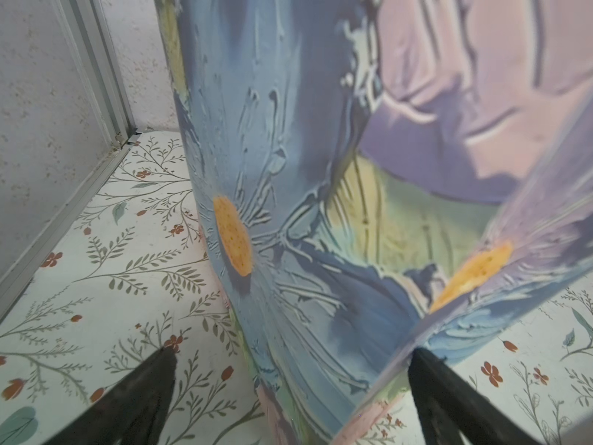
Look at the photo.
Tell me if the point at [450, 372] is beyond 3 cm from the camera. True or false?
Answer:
True
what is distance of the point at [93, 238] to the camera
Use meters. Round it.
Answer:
About 0.24 m.
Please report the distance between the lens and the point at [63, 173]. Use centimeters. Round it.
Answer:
I'd estimate 32 cm.
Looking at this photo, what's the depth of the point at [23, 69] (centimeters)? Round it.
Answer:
Close to 26 cm.
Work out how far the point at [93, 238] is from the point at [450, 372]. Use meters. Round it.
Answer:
Roughly 0.30 m.
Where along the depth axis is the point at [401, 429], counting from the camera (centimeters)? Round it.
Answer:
The depth is 18 cm.
